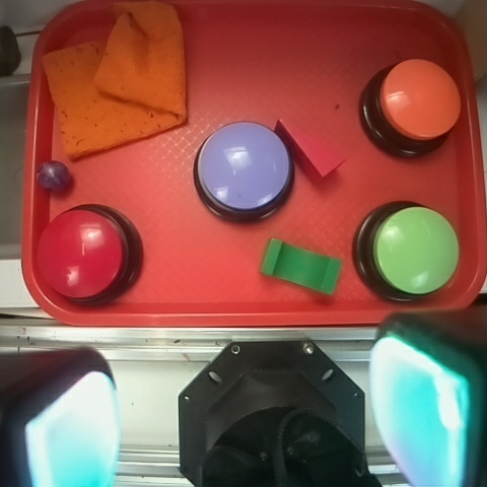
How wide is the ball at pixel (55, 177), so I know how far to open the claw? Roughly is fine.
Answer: 1 inch
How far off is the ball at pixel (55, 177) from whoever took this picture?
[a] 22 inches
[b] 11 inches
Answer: b
